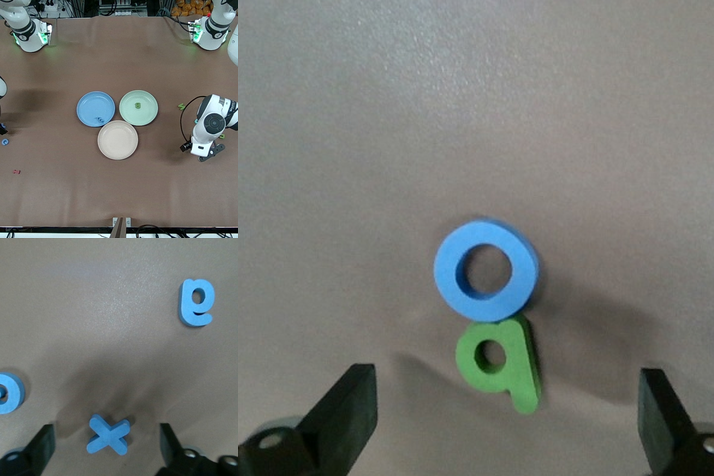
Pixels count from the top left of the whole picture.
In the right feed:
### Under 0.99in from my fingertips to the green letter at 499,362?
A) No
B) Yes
B) Yes

